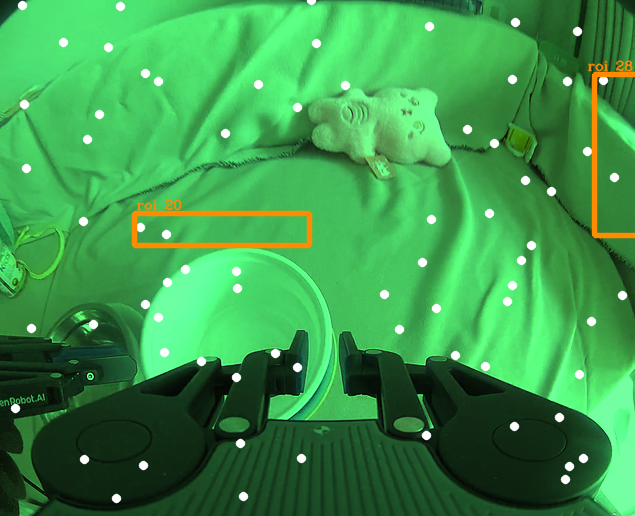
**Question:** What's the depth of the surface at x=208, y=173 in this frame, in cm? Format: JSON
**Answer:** {"result_cm": 48.4}

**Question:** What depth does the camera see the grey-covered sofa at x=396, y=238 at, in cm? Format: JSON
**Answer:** {"result_cm": 37.9}

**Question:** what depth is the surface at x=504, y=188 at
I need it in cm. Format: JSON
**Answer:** {"result_cm": 44.7}

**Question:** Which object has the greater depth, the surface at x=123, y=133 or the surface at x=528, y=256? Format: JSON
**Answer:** {"result": "surface at x=123, y=133"}

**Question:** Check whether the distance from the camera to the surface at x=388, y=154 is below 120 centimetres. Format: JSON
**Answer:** {"result": true}

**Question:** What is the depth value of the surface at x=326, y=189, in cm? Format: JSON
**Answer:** {"result_cm": 44.1}

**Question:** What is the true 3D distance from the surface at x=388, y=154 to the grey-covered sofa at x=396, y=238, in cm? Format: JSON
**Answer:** {"result_cm": 17.4}

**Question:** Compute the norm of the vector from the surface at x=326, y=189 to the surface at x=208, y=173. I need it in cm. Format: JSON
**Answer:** {"result_cm": 21.8}

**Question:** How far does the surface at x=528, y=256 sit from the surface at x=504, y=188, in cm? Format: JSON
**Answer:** {"result_cm": 15.5}

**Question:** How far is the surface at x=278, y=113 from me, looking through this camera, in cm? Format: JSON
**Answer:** {"result_cm": 46.6}

